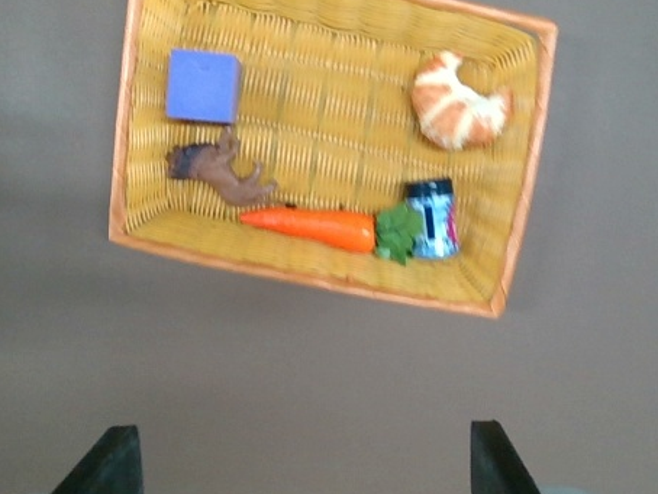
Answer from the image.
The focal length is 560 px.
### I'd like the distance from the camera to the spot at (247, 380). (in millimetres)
627 mm

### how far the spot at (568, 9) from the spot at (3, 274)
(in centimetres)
66.1 cm

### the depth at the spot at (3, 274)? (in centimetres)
61.5 cm

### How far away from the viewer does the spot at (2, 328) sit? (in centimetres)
62.4 cm

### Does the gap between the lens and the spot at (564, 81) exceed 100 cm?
no

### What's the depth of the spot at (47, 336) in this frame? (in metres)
0.624 m

